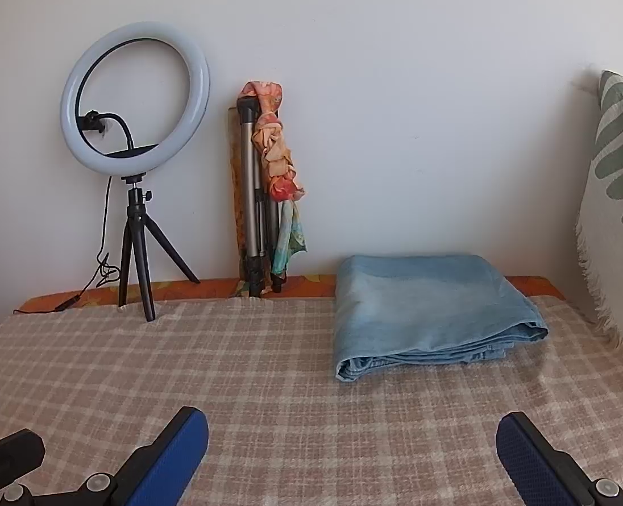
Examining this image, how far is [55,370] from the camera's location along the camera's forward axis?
14.94 inches

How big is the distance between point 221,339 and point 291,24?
434mm

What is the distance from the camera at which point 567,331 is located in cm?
39.0

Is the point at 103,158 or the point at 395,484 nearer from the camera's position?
the point at 395,484

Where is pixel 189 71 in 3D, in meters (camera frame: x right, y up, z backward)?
(-0.176, 0.261, -0.429)

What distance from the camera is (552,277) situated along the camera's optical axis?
0.566 m

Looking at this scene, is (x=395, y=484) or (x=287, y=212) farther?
(x=287, y=212)

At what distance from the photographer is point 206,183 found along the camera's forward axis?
523 mm

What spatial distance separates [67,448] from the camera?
0.836 feet

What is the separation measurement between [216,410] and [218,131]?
1.251 feet

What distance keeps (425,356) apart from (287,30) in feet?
1.494

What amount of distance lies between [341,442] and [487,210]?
434 mm

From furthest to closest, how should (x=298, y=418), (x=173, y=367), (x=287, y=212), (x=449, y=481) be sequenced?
(x=287, y=212), (x=173, y=367), (x=298, y=418), (x=449, y=481)

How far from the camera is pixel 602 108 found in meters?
0.381

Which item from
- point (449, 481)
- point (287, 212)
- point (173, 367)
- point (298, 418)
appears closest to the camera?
point (449, 481)

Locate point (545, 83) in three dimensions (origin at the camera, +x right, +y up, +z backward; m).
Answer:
(0.342, 0.277, -0.403)

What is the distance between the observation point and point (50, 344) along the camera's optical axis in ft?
1.447

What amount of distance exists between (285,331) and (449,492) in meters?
0.281

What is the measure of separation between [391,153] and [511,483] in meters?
0.446

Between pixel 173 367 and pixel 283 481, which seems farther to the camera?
pixel 173 367

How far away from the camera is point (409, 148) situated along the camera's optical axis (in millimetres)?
492

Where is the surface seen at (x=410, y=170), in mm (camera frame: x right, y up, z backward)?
(145, 128, -507)

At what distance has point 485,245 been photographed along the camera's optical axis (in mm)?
550
